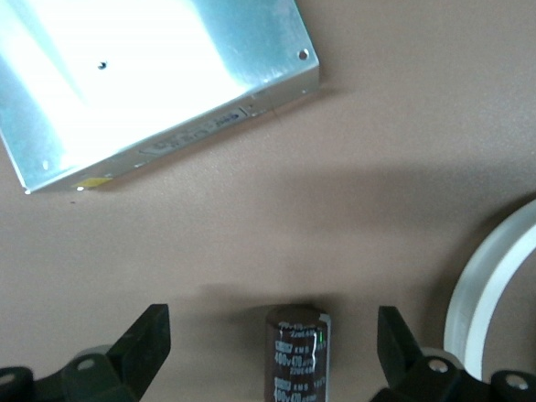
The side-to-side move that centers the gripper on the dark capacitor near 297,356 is 11mm to the right.
